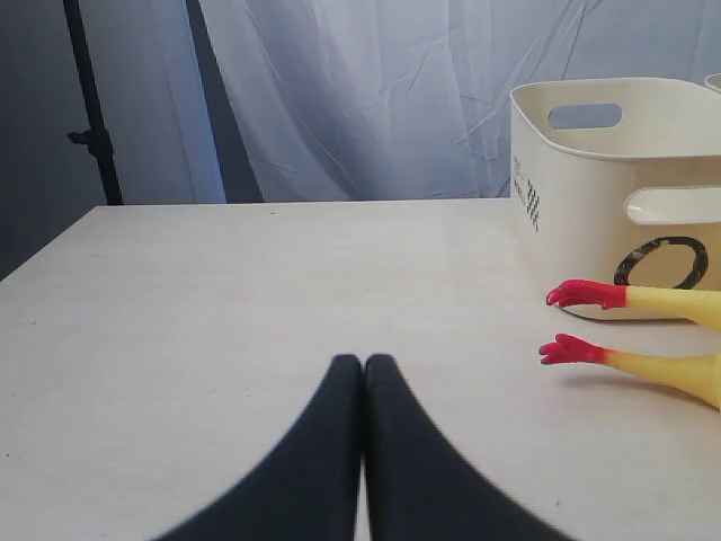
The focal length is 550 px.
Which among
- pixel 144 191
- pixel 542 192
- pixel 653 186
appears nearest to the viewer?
pixel 653 186

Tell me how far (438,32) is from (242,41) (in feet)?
1.052

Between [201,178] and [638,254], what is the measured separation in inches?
34.97

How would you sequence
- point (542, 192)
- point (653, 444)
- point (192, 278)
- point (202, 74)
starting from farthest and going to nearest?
point (202, 74) > point (192, 278) > point (542, 192) > point (653, 444)

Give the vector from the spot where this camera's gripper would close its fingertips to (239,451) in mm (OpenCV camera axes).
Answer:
(-79, 101, 240)

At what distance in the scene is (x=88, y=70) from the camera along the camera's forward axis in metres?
0.761

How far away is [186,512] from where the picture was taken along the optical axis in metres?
0.324

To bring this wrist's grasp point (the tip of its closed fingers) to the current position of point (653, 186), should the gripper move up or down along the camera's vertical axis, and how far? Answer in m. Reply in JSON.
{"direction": "up", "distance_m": 0.073}

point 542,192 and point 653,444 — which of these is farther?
point 542,192

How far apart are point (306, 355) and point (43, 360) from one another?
0.714ft

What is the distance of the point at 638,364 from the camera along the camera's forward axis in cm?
36.4

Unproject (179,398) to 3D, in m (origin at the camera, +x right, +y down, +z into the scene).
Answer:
(-0.131, 0.112, 0.407)

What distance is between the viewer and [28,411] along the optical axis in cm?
40.6

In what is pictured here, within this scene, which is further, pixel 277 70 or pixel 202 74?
pixel 202 74

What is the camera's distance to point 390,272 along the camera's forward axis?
1.784 feet

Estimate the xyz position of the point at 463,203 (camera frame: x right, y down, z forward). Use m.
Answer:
(0.127, -0.050, 0.675)

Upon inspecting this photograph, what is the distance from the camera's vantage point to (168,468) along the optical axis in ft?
1.157

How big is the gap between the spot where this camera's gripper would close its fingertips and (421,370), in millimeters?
307

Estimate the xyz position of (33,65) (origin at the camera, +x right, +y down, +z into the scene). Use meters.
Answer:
(-0.570, -0.313, 0.981)

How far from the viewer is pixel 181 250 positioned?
2.019 ft

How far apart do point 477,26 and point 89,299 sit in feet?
1.858

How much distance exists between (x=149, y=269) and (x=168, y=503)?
0.301m

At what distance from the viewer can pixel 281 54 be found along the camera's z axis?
0.856 m

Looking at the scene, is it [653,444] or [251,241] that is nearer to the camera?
[653,444]

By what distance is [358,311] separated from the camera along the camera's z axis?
48.8cm

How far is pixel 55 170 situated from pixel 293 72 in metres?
0.538

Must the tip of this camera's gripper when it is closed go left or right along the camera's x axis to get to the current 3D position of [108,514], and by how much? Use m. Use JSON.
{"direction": "left", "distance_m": 0.147}
